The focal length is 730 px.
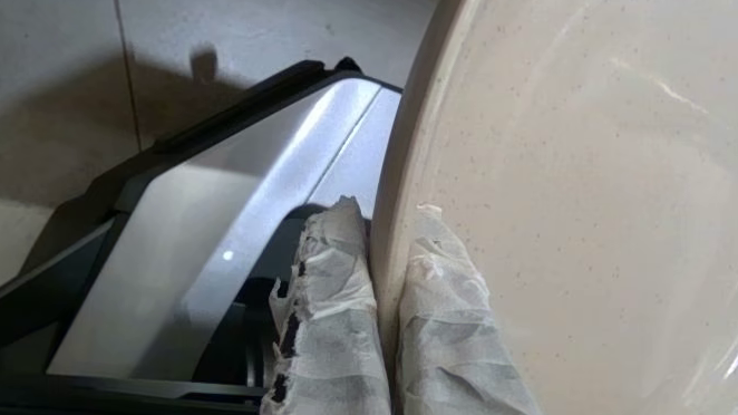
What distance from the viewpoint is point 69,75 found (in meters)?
0.62

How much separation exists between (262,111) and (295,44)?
272mm

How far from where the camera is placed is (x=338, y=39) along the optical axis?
2.443 feet

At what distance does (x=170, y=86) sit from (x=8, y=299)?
29.8cm

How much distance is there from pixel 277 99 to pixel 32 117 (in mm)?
264

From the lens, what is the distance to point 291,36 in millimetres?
718

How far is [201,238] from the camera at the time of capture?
1.490 ft

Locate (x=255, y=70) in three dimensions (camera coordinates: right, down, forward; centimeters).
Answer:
(-11.1, -13.1, 70.5)

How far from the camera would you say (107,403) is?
0.23 meters

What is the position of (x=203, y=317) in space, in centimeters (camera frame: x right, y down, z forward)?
(-10.9, 7.2, 45.8)

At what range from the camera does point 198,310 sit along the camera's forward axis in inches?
17.98

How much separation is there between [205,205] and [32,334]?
135 millimetres

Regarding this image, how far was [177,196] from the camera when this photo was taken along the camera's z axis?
0.45 meters

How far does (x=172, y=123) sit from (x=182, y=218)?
0.805 ft

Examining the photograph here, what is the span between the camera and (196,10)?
66.4 cm

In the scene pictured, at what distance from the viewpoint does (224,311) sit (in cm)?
46.3

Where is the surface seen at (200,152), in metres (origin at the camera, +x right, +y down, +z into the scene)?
(-0.107, -0.034, 0.453)
